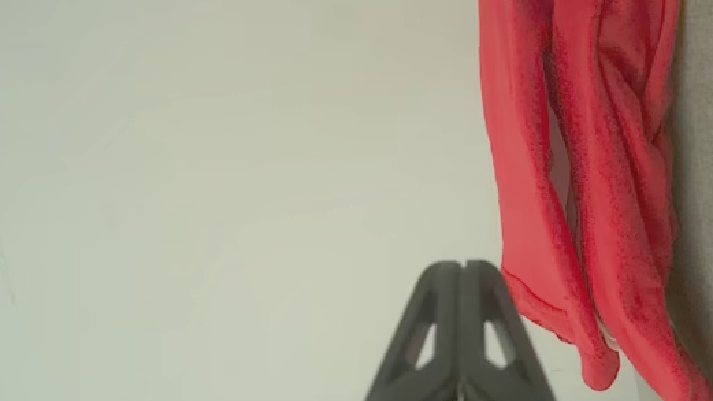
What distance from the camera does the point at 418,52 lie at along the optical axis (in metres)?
0.563

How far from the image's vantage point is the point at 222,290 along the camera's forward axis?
593mm

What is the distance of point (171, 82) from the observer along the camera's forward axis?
56.4 cm

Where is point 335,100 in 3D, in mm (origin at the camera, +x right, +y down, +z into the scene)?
(-15, -81, 572)

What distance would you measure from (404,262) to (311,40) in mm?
196

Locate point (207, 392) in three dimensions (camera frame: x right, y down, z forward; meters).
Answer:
(-0.128, 0.167, 0.602)

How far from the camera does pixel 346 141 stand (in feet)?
1.889

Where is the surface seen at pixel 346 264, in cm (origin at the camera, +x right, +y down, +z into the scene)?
(-0.8, 5.6, 58.9)

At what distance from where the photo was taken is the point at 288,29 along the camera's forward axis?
56.4 cm

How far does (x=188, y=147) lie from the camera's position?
57.1 cm

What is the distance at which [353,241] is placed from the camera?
1.923ft

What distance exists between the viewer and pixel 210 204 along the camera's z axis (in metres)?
0.583

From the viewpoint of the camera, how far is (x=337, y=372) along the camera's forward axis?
59.9 cm
